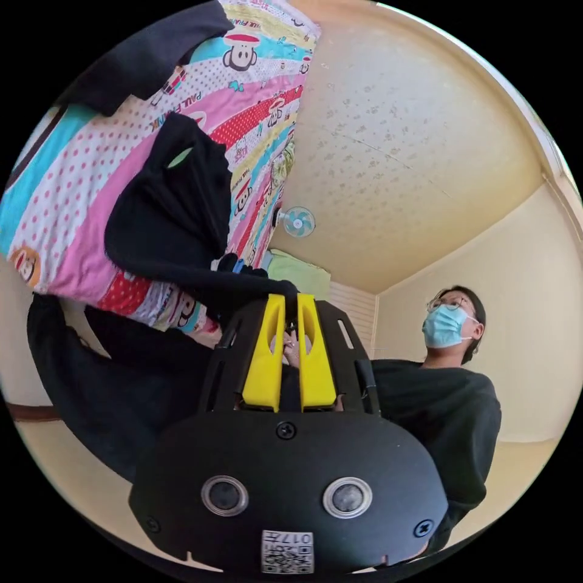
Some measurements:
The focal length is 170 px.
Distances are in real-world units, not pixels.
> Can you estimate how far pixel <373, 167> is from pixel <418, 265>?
5.7 feet
